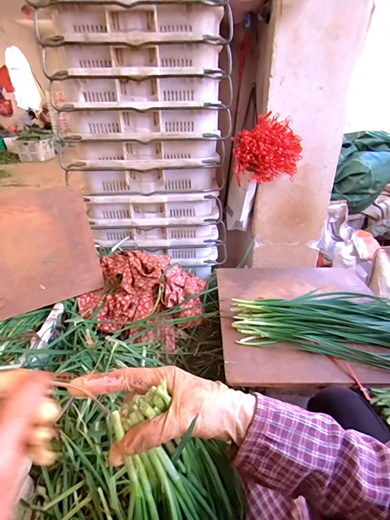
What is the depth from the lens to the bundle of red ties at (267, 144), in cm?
86.9
